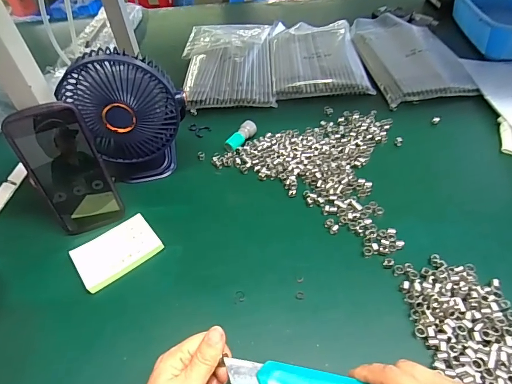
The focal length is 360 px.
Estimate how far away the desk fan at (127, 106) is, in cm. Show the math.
Endpoints: (84, 53), (171, 174)
Real span ≈ 20.4 cm
Span in pixels = √((171 − 84)² + (174 − 53)²) = 149 px
Depth = focal length × real span / span in pixels = 360 × 20.4 / 149 = 49.3 cm
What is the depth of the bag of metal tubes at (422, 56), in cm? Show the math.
Endpoints: (354, 21), (479, 94)
Real span ≈ 29.6 cm
Span in pixels = √((479 − 354)² + (94 − 21)²) = 145 px
Depth = focal length × real span / span in pixels = 360 × 29.6 / 145 = 73.5 cm
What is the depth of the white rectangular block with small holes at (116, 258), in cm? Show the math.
Endpoints: (78, 275), (155, 232)
Real span ≈ 10.8 cm
Span in pixels = √((155 − 78)² + (275 − 232)²) = 88 px
Depth = focal length × real span / span in pixels = 360 × 10.8 / 88 = 44.2 cm
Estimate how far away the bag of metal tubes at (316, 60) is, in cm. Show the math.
Endpoints: (273, 91), (376, 91)
Real span ≈ 21.7 cm
Span in pixels = 376 − 273 = 103 px
Depth = focal length × real span / span in pixels = 360 × 21.7 / 103 = 75.8 cm
